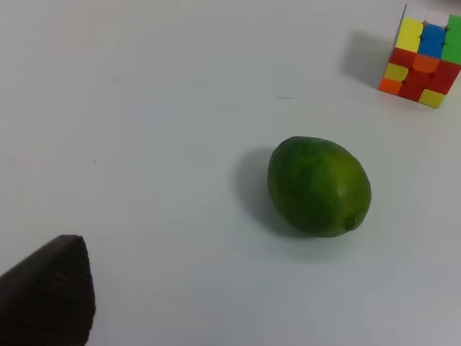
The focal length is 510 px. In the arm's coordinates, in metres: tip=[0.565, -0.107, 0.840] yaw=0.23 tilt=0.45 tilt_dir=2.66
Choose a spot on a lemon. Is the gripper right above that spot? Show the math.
Lemon: pixel (319, 186)
Going straight down, the gripper lands at: (374, 183)
Offset right in the picture ≈ -0.027 m
Offset up in the picture ≈ -0.003 m
Picture right, in the arm's axes = (cos(yaw), sin(yaw)) = (cos(0.23), sin(0.23)) = (0.974, 0.228)
Picture up, in the arm's axes = (-sin(yaw), cos(yaw)) = (-0.228, 0.974)
Move = offset right × picture right + offset up × picture up = -0.027 × (0.974, 0.228) + (-0.003) × (-0.228, 0.974) = (-0.026, -0.009) m
Goal = tip + move = (0.565, -0.107) + (-0.026, -0.009) = (0.539, -0.116) m
Length of the move = √((-0.026)² + (-0.009)²) = 0.028 m
Lined up (within 0.02 m)? 0.028 ≥ 0.02, so no
